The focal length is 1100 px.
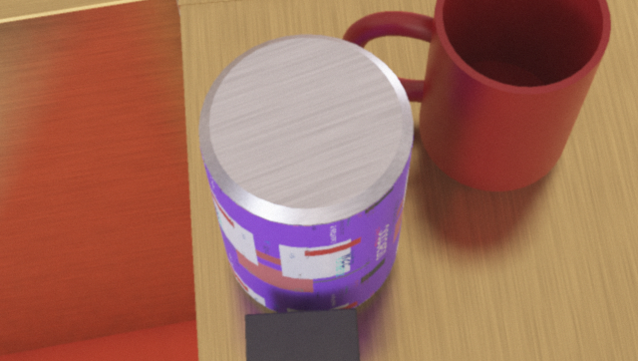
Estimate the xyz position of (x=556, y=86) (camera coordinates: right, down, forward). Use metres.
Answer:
(0.088, -0.035, 0.407)

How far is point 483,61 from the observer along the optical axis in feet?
1.668

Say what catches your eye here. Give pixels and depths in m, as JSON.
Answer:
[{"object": "mug", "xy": [506, 42], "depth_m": 0.493}, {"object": "can", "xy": [308, 170], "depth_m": 0.369}]

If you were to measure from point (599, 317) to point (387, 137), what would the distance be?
0.483 feet

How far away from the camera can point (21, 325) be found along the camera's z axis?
90.0 cm

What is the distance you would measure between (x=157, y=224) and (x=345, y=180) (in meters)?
0.422

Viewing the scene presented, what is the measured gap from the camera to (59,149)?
0.647 meters

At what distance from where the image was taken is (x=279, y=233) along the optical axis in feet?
1.231

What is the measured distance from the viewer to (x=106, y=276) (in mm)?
839

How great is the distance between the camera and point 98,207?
72.8 cm

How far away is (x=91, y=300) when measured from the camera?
87.9cm

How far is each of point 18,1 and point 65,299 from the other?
1.261 feet

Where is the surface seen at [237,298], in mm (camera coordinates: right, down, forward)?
(-34, 50, 466)

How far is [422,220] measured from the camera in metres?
0.480

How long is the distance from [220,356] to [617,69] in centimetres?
22.5
